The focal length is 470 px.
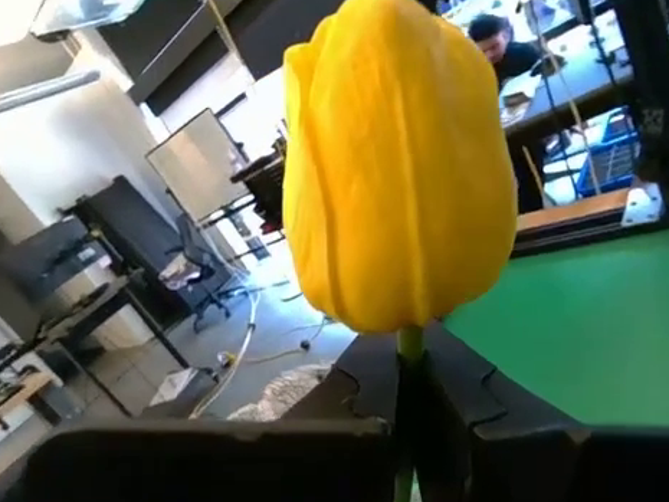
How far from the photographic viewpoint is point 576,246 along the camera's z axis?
784 mm

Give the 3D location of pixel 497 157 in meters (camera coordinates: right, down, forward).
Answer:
(0.030, -0.017, 0.084)

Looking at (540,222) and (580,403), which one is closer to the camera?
(580,403)

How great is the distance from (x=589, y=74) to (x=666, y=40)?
0.611 meters

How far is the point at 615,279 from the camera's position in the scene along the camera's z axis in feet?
2.147

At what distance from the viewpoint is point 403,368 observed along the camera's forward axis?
8.3 cm

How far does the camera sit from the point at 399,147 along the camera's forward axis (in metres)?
0.077

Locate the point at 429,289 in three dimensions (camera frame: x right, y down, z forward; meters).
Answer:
(0.017, 0.007, 0.081)

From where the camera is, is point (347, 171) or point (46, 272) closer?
point (347, 171)

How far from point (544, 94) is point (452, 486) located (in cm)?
128.4

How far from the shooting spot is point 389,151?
77 millimetres

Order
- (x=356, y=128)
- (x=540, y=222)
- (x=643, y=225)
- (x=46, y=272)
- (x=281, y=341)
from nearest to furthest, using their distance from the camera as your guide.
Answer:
(x=356, y=128) < (x=643, y=225) < (x=540, y=222) < (x=46, y=272) < (x=281, y=341)

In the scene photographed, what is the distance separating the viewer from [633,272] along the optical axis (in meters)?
0.648

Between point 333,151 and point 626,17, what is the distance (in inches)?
25.98

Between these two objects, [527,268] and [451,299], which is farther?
[527,268]

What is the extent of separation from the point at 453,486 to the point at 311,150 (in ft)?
0.189

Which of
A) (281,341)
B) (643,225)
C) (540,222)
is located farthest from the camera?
(281,341)

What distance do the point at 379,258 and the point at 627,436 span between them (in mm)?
50

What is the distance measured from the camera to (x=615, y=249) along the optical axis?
0.721 meters

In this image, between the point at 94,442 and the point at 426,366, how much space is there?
5.6cm

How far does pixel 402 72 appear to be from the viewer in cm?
7.6

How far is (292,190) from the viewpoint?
0.286 ft

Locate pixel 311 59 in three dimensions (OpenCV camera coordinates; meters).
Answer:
(-0.004, -0.034, 0.084)
